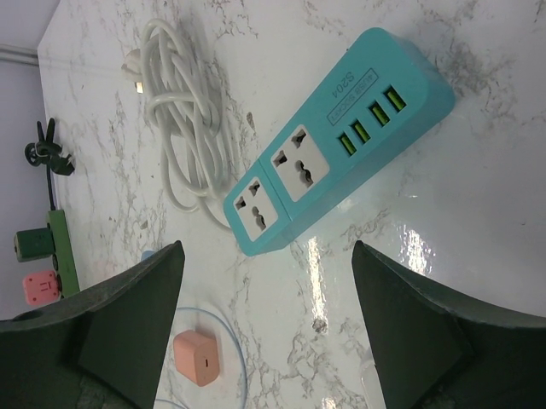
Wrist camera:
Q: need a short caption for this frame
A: A teal power strip with sockets and USB ports lies on a marbled surface between the dark gripper fingers and a coiled white cord.
Q: What's the distance from my viewpoint to the teal power strip at (341, 141)?
A: 0.173m
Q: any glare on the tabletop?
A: Yes, there are bright reflections on the glossy surface, mostly below and to the right of the center.
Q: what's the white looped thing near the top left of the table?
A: It's a bundled white power cord.
